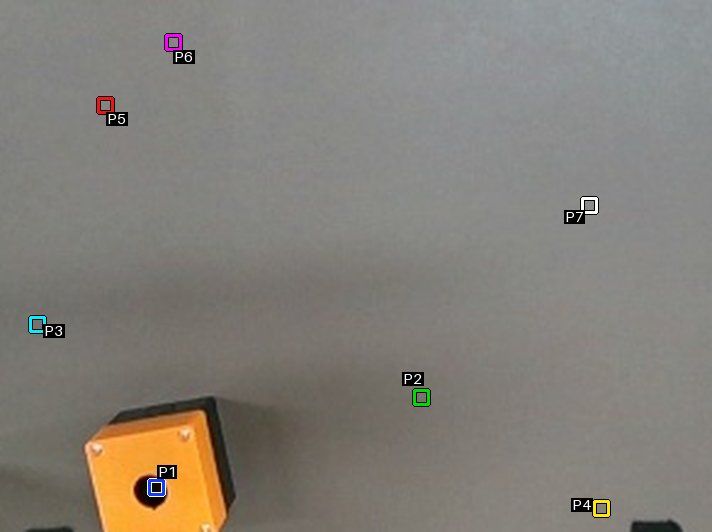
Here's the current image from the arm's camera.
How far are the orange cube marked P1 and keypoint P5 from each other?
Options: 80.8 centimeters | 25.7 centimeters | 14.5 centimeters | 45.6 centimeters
25.7 centimeters
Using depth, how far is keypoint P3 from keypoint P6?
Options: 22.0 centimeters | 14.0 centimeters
22.0 centimeters
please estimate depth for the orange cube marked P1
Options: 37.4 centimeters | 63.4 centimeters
63.4 centimeters
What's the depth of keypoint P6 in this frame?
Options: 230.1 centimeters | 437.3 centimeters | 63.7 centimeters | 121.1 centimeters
63.7 centimeters
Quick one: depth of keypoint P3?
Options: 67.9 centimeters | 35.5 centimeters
67.9 centimeters
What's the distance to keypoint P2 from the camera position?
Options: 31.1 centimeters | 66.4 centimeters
66.4 centimeters
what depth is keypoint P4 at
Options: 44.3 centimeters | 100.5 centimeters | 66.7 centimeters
66.7 centimeters
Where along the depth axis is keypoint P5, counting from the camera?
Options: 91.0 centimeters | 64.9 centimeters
64.9 centimeters
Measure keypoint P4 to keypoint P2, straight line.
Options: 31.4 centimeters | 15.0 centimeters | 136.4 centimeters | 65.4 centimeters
15.0 centimeters
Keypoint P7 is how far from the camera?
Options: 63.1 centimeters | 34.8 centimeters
63.1 centimeters
